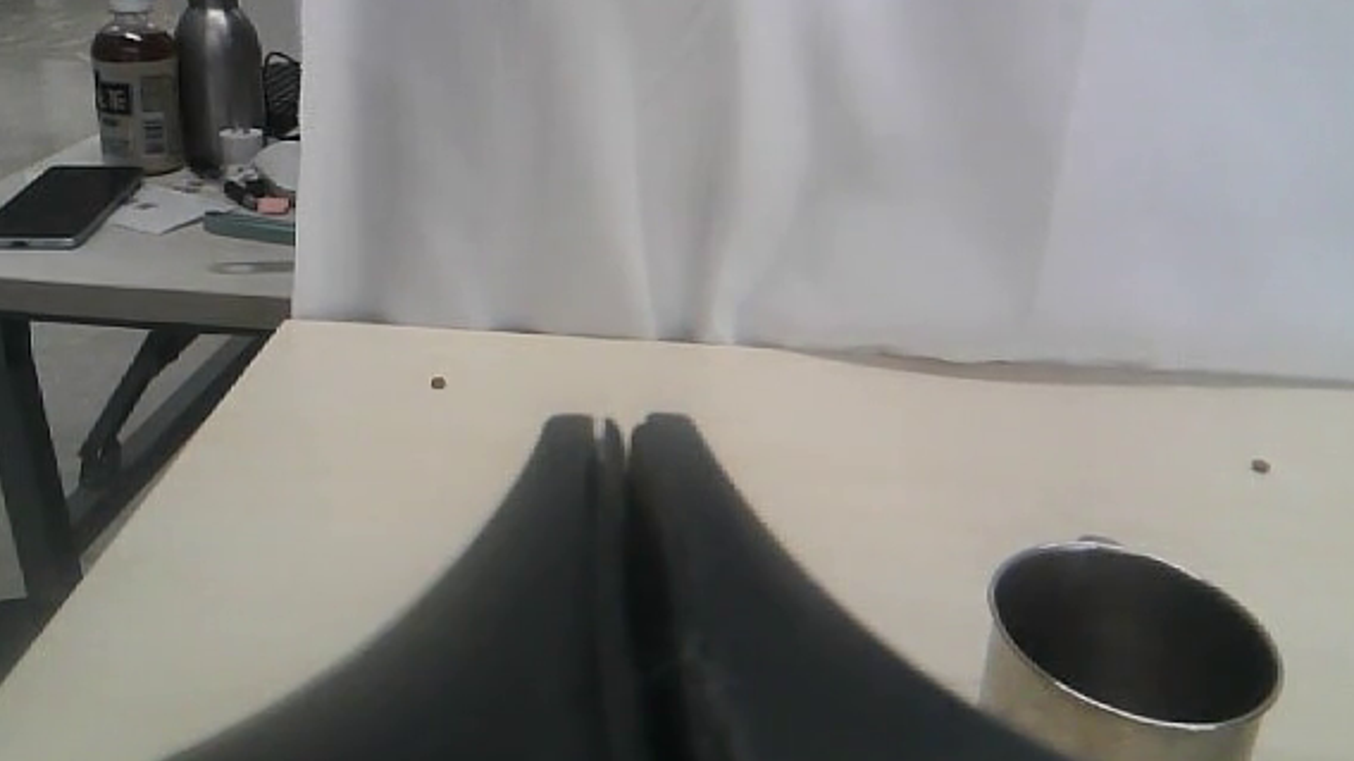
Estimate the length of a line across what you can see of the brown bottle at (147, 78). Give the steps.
Real size ~ 6.9 cm
Edges: (96, 84), (177, 76)
Size in the image = sqrt((177 - 96)**2 + (84 - 76)**2) = 81 px
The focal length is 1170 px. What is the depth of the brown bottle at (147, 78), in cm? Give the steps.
Depth = focal length * real size / size in the image = 1170 * 6.9 / 81 = 99.7 cm
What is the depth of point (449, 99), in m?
0.673
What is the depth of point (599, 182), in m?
0.683
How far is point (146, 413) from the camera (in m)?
1.190
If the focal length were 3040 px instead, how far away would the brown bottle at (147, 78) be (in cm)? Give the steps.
Depth = focal length * real size / size in the image = 3040 * 6.9 / 81 = 259.0 cm
